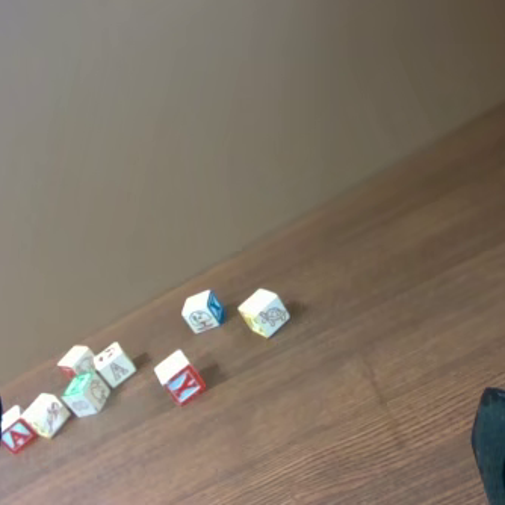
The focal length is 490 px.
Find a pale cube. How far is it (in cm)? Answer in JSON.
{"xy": [112, 362], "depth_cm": 51.0}
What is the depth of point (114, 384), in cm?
51.4
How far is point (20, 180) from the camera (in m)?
0.58
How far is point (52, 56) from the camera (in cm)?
53.9
